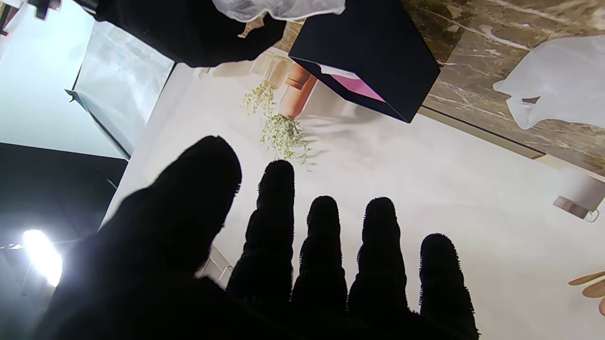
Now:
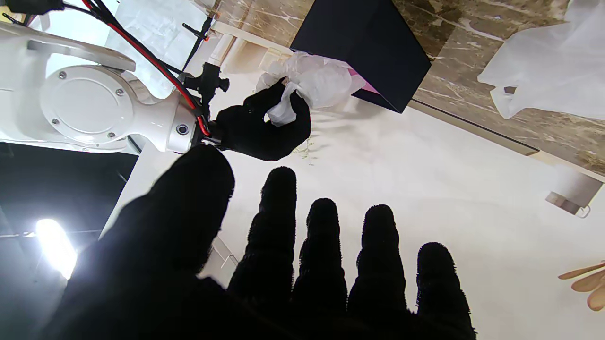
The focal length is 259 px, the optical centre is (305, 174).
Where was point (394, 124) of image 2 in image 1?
[395, 129]
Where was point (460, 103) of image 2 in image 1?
[467, 108]
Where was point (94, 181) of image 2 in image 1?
[83, 187]
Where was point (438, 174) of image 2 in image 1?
[442, 179]
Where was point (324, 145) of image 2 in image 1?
[322, 151]
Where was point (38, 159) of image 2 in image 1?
[22, 167]
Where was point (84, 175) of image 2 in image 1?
[71, 182]
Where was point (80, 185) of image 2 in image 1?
[68, 193]
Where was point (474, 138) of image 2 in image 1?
[478, 142]
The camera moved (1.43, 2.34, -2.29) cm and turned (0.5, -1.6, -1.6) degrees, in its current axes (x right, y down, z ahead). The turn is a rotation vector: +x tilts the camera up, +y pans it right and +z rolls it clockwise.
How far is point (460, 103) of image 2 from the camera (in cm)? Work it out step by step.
In image 1: (467, 108)
Lens distortion: small
Without the rotation = (467, 108) rotated by (-0.5, 1.6, 1.6) degrees = (479, 114)
Parallax in x = 479 - 460 = 19 px
Pixels from centre = 479 - 305 = 174 px
Depth = (focal length * move right - pixels from centre * move ahead) / parallax = (259 * 1.43 - 174 * (-2.29)) / 19 = (370.37 - (-398.46)) / 19 = 768.83 / 19 = 40.5 cm
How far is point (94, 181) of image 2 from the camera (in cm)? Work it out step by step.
In image 1: (83, 187)
Lens distortion: small
Without the rotation = (83, 187) rotated by (-0.5, 1.6, 1.6) degrees = (95, 183)
Parallax in y = 183 - 181 = 2 px, too small to triangulate
Depth by eye: about 264.3 cm
